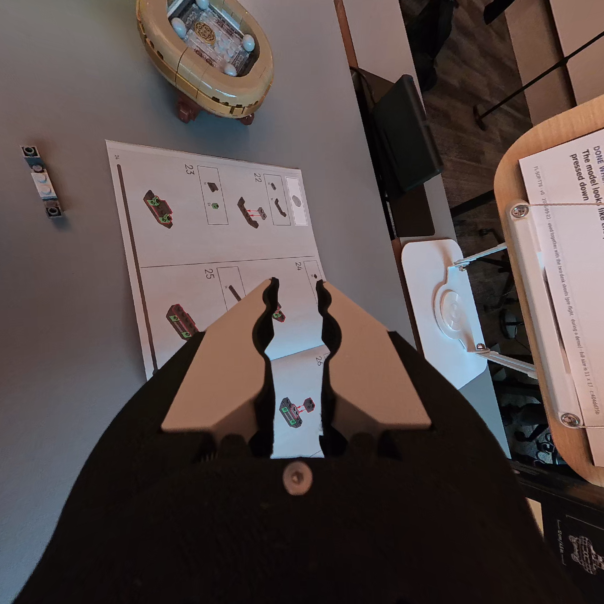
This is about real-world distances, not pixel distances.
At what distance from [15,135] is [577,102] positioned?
7438 mm

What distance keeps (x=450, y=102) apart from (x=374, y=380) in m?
2.951

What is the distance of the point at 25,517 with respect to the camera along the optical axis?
0.145 meters

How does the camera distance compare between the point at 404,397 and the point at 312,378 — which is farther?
the point at 312,378

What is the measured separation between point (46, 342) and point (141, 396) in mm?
147

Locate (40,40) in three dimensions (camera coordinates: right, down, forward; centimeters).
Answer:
(-18.6, -18.6, 18.0)

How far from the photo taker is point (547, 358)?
0.225 m

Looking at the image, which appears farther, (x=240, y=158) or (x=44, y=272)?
(x=240, y=158)

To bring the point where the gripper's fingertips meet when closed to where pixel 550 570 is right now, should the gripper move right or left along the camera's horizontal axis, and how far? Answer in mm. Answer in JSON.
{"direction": "right", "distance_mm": 43}

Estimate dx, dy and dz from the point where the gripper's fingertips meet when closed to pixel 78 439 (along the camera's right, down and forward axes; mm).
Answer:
(-140, 100, 8)

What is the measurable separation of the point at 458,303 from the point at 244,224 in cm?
34.6

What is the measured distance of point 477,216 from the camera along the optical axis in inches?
82.22

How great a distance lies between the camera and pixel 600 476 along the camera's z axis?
225 mm

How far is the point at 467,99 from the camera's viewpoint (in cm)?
233.2

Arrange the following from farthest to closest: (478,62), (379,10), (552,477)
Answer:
(478,62)
(379,10)
(552,477)

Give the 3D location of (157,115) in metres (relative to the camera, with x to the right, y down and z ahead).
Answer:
(-0.122, -0.158, 0.215)

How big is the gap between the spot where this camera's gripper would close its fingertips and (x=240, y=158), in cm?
17.1

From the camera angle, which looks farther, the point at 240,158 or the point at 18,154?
the point at 240,158

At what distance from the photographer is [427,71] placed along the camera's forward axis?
1.725 meters

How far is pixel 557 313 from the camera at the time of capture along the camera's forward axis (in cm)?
22.9

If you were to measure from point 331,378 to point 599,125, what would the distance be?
1.058 feet

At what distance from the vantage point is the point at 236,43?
211 millimetres

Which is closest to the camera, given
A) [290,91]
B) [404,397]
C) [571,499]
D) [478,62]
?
[404,397]

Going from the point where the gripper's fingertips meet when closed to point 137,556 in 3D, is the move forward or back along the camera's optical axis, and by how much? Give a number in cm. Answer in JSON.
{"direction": "back", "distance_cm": 11.2}

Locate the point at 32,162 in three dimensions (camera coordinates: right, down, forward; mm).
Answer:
(-176, -91, 165)

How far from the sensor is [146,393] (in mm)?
72

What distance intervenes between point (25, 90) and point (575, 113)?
42.7 cm
